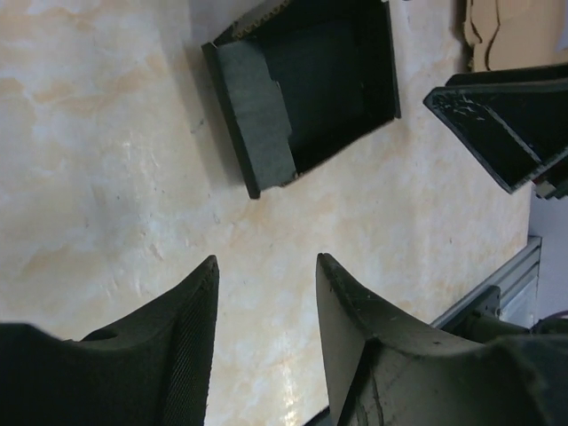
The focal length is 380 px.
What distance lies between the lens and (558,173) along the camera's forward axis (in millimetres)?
229

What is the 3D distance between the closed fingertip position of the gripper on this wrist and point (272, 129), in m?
0.073

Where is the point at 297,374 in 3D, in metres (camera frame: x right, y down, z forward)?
(0.010, 0.119, 0.282)

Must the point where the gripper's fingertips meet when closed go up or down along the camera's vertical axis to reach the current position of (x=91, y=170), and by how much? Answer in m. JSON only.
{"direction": "up", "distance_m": 0.038}

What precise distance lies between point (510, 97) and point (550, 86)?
0.020m

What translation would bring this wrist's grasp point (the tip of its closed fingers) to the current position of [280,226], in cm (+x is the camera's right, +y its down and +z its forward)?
(0.3, -1.0, 10.1)

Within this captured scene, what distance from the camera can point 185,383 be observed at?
89mm

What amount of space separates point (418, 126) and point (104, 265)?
0.292 m

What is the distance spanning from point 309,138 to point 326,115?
2.2 centimetres

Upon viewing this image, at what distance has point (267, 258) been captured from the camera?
9.68 inches

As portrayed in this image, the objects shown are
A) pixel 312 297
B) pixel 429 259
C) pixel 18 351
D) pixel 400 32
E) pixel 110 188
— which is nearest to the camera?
pixel 18 351

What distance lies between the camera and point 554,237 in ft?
2.196

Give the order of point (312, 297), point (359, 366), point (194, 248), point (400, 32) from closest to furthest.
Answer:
point (359, 366) → point (194, 248) → point (312, 297) → point (400, 32)

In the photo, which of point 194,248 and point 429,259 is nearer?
point 194,248

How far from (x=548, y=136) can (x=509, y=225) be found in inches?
15.64

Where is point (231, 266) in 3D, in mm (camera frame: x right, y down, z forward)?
(-32, 32, 227)

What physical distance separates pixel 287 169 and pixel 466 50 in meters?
0.310

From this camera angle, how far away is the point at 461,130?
0.247 meters

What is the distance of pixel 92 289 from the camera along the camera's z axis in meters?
0.173

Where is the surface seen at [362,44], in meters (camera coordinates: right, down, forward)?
(0.055, -0.118, 0.270)

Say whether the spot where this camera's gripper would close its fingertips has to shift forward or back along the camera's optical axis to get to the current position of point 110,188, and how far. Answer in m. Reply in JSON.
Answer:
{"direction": "forward", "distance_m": 0.024}

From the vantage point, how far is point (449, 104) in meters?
0.245

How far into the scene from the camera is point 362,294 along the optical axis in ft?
0.348

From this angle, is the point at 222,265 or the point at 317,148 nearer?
the point at 222,265

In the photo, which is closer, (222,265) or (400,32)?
(222,265)

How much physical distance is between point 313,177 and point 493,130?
0.114 metres

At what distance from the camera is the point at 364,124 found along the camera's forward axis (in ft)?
0.904
